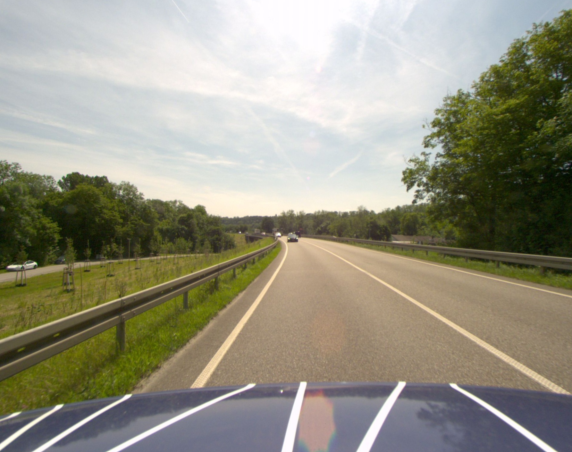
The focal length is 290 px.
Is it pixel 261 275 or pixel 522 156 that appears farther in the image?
pixel 522 156

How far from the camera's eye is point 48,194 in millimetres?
68481

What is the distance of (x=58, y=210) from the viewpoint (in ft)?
223

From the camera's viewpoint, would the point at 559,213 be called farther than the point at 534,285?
Yes

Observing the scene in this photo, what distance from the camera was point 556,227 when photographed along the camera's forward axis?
1038 centimetres

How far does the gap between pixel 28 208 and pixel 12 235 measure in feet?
15.8

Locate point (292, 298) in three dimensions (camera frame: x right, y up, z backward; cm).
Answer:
(20, -187, -742)

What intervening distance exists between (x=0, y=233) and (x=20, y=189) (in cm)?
755

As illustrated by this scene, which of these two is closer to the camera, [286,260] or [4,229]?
[286,260]

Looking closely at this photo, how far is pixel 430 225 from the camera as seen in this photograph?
77.3 ft

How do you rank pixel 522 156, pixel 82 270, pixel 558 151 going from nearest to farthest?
pixel 558 151 < pixel 522 156 < pixel 82 270

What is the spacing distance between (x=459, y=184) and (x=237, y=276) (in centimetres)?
1602

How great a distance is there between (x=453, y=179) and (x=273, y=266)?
679 inches

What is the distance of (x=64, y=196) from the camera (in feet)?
225

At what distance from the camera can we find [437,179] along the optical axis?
19170mm

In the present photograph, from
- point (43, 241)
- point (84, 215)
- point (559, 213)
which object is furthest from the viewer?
point (84, 215)

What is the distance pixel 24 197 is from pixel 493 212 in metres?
65.2

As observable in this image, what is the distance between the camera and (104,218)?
233ft

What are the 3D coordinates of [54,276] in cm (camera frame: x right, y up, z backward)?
(-3131, -702, -4190)

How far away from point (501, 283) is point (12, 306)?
2841cm

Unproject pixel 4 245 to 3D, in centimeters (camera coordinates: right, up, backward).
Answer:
(-4290, -305, -4778)

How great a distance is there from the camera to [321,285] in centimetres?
906

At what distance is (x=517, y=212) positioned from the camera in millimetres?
12329
